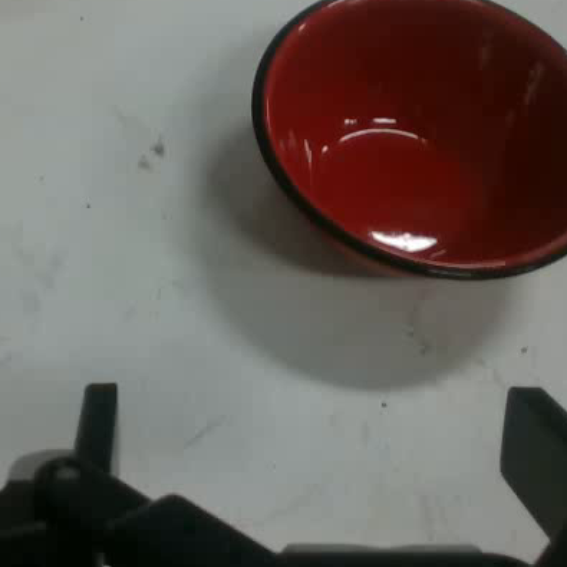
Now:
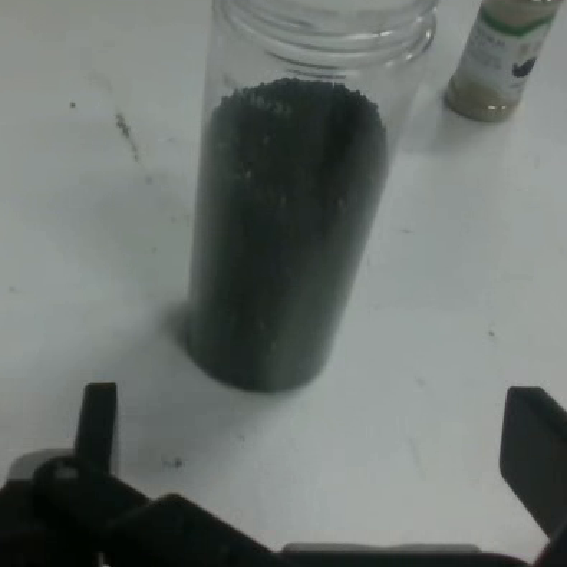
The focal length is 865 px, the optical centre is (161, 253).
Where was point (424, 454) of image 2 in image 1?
out of view
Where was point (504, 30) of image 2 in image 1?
out of view
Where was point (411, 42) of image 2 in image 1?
out of view
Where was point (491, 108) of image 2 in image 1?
out of view
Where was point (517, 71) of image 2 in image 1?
out of view
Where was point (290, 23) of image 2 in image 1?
out of view
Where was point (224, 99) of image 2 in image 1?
out of view
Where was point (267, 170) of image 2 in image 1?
out of view
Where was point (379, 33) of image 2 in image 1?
out of view
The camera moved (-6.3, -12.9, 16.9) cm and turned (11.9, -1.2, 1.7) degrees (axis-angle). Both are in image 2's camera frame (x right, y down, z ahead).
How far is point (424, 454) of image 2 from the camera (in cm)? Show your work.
In image 1: out of view, so can't triangulate
Estimated depth ~ 33.9 cm
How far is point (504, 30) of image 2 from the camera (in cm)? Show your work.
In image 1: out of view, so can't triangulate
Estimated depth ~ 43.6 cm
